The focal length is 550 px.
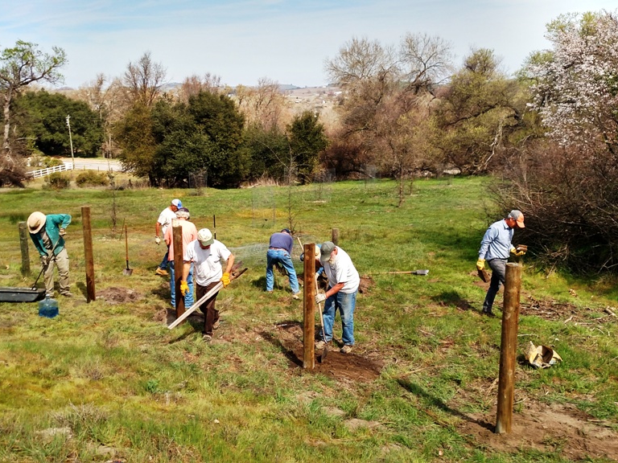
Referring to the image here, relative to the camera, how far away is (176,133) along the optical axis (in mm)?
37588

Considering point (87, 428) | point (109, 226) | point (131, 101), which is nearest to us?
point (87, 428)

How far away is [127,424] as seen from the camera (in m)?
5.31

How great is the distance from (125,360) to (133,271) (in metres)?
6.19

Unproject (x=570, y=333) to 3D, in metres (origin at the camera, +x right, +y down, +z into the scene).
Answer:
(4.35, 1.70, 9.26)

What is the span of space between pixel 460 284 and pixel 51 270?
854 cm

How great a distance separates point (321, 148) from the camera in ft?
143

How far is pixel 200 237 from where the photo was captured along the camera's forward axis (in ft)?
27.0

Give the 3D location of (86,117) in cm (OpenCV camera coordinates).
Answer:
(-2622, -1341, 6425)

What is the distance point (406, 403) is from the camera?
22.3 ft

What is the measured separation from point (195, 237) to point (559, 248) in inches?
348

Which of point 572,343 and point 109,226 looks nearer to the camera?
point 572,343

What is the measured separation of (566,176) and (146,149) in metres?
31.3

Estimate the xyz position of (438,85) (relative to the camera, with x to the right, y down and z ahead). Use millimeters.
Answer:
(12351, -13902, 52663)

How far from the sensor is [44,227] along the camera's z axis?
10135 millimetres

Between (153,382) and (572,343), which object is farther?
(572,343)

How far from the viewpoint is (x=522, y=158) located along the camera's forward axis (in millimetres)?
21596

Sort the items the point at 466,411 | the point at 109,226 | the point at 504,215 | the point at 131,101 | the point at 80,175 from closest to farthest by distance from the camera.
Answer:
the point at 466,411
the point at 504,215
the point at 109,226
the point at 80,175
the point at 131,101

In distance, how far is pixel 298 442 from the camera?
18.4 ft

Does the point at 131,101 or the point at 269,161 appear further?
the point at 131,101

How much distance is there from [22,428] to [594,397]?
6636mm

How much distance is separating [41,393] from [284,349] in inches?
140

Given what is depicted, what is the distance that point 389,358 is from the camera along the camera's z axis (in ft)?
27.4
